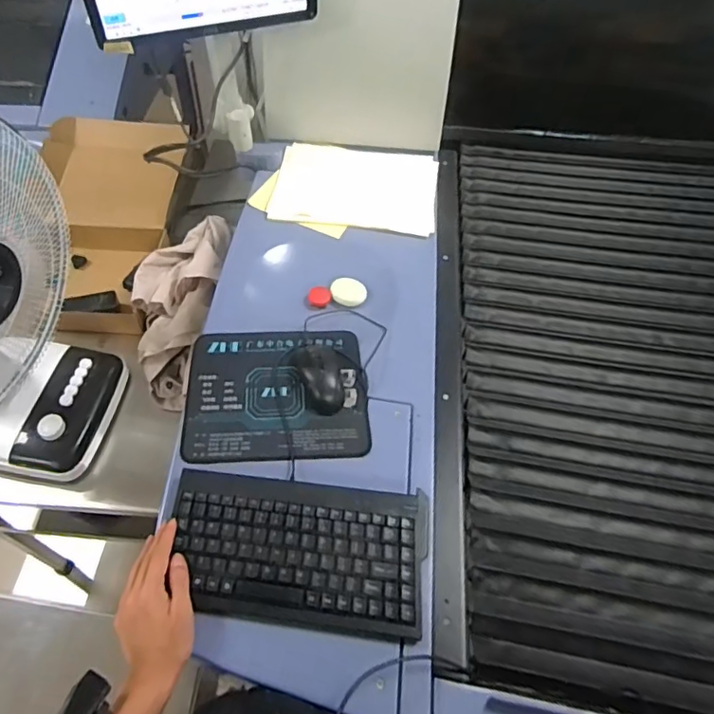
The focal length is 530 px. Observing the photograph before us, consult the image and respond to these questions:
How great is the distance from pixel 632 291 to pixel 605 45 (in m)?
0.93

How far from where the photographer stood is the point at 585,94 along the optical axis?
1551mm

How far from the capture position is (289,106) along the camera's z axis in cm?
101.6

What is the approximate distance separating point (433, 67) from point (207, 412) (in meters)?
0.76

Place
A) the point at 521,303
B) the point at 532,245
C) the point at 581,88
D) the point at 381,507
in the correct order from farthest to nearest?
the point at 581,88
the point at 532,245
the point at 521,303
the point at 381,507

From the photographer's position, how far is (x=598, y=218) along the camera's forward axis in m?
1.04

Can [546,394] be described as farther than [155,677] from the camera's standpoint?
Yes

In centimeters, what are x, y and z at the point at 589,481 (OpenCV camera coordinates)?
(29.0, 15.2, 76.9)

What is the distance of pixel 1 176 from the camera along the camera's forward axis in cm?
70.7

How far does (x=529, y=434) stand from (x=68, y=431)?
782mm

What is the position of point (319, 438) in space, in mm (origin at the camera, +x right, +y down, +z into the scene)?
(-58, 106, 746)

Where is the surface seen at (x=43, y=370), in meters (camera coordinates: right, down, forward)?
(-0.618, 0.026, 0.976)

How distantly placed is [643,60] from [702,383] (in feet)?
3.59

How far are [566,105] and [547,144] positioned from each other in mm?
591

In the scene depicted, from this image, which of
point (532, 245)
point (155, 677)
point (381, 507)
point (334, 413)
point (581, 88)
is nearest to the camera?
point (155, 677)

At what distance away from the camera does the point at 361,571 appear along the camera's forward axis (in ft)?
2.10

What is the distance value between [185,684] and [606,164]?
3.864 feet

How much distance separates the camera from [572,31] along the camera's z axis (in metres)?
1.44

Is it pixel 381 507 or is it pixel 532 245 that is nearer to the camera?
pixel 381 507

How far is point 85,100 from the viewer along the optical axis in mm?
1334

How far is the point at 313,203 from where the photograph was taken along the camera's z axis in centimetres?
99.4

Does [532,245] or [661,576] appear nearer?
[661,576]

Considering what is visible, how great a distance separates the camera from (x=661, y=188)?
3.638 feet
